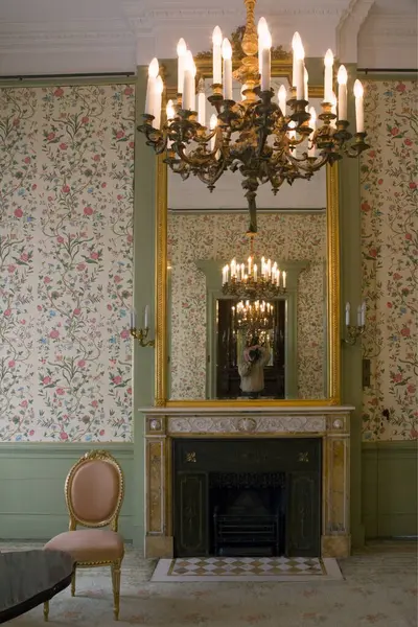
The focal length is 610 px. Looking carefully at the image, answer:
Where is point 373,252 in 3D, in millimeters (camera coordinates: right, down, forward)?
(1167, -434, 4352)

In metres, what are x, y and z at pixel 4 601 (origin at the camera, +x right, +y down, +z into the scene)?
(-0.76, 1.08, 2.30)

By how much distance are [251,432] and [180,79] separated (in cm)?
242

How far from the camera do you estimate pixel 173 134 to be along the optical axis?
2229mm

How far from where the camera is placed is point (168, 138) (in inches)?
91.5

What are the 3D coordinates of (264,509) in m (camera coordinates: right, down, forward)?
(0.38, 1.33, 4.17)

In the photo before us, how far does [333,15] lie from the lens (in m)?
4.20

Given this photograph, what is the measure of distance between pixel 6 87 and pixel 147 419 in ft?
8.57

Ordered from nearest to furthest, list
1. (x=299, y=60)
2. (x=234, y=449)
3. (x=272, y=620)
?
(x=299, y=60)
(x=272, y=620)
(x=234, y=449)

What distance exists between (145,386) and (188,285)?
756mm

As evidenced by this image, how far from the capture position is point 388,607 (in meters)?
3.25

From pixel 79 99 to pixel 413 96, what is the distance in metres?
2.40

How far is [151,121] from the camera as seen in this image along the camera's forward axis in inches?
91.9

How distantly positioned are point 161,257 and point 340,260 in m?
1.23

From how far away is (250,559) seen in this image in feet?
13.0

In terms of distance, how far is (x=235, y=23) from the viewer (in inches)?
167

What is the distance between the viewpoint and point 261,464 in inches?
159

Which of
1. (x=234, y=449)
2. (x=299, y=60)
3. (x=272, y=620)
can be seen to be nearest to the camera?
(x=299, y=60)

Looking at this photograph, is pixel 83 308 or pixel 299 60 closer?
pixel 299 60

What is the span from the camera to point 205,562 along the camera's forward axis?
3926mm

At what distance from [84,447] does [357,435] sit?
6.28 feet

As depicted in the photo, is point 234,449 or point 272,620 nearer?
point 272,620

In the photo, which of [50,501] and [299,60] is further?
[50,501]
